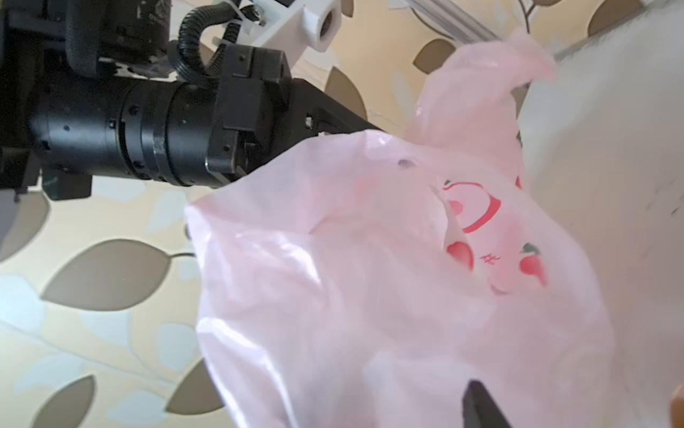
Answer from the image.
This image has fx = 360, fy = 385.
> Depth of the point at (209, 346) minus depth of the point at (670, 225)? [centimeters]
approximately -20.2 centimeters
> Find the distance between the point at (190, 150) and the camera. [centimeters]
approximately 22.6 centimeters
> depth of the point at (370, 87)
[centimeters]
approximately 64.5 centimeters
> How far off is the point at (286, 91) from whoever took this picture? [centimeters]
approximately 22.3 centimeters
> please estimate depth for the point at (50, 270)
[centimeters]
approximately 55.7 centimeters
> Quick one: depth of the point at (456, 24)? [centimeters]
approximately 64.8 centimeters
